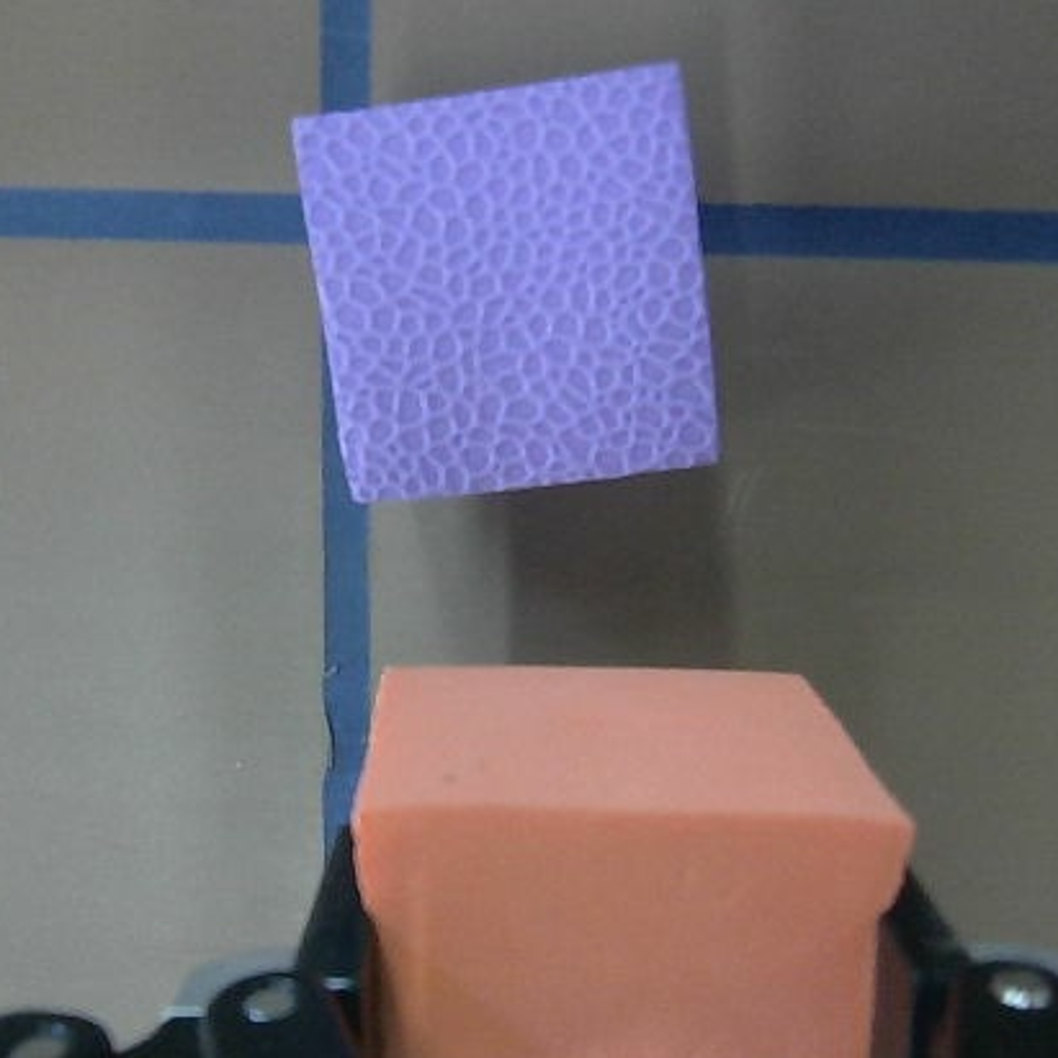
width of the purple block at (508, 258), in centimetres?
5.7

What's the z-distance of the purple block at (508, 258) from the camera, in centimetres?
17.9

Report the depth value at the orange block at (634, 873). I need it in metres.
0.128

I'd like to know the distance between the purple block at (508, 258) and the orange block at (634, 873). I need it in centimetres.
9.5

